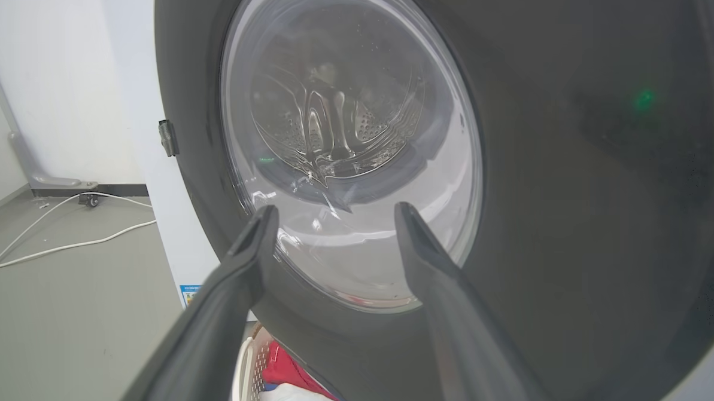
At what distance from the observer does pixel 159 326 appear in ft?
2.06

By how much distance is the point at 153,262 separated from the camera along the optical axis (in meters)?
0.79

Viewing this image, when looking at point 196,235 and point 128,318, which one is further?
point 128,318

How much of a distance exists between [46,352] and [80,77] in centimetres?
76.2

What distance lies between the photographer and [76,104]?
2.812 ft

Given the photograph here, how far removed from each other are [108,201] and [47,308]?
490 mm

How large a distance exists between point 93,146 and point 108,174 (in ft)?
0.35

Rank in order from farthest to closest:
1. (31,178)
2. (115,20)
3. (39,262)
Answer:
(31,178), (39,262), (115,20)

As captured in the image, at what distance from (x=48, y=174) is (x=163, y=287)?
70.8 centimetres

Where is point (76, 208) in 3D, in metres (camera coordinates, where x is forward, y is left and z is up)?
(0.962, 0.975, -0.030)

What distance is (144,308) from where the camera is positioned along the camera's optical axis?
66.1 cm

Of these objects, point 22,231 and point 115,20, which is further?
point 22,231

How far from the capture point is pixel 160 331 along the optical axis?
2.013 feet

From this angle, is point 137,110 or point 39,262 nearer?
point 137,110

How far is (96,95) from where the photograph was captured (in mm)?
855

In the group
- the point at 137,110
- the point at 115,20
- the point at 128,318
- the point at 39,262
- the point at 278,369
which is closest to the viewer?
the point at 115,20

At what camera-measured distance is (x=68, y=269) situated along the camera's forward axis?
73.7 cm

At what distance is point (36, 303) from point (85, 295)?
4.17 inches

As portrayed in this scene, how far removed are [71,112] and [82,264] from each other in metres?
0.50

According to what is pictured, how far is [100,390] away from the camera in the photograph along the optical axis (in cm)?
50.5

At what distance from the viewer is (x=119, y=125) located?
35.92 inches

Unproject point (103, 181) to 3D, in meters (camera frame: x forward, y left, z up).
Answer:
(1.003, 0.911, 0.068)

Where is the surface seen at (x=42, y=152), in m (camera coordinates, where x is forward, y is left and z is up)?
(0.910, 1.057, 0.162)
